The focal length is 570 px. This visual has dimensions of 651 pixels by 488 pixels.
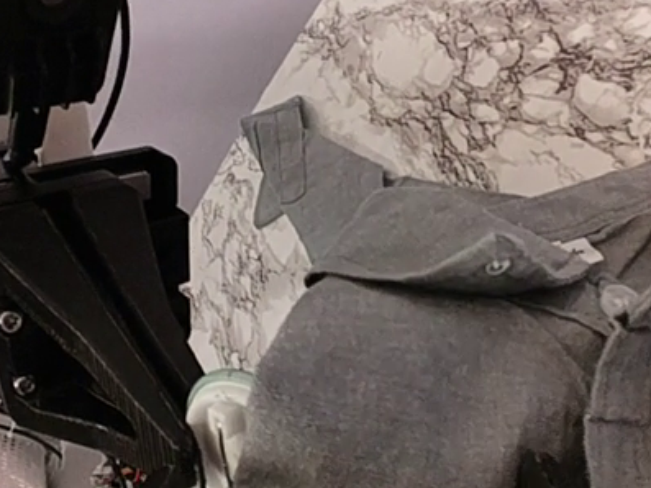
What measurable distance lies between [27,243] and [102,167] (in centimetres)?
5.1

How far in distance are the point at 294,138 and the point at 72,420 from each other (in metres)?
0.332

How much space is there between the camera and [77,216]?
5.35 inches

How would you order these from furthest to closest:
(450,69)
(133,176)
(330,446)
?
(450,69)
(133,176)
(330,446)

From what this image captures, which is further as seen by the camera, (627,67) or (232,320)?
(232,320)

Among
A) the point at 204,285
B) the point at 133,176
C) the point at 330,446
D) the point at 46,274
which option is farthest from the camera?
the point at 204,285

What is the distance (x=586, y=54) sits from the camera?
0.263 m

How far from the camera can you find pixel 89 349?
11.2 cm

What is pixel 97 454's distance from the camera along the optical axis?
1.957ft

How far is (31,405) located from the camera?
13.7 centimetres

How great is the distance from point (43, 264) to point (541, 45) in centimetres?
28.0

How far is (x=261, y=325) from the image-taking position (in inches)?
16.37

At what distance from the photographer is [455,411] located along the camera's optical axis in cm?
10.4

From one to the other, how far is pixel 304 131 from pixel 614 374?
0.342 m

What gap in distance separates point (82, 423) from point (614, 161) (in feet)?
0.766

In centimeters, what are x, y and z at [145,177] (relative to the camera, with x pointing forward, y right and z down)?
(17.7, -5.9, -2.1)

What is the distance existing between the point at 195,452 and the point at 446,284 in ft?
0.216

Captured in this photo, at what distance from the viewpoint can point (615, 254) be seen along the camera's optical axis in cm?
17.4

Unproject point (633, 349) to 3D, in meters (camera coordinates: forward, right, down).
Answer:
(0.137, 0.084, 0.030)

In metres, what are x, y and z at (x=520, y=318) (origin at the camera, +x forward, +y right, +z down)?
(0.132, 0.047, 0.019)

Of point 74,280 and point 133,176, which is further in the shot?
point 133,176

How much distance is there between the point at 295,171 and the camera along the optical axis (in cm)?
41.7

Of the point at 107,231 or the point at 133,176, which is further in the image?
the point at 133,176
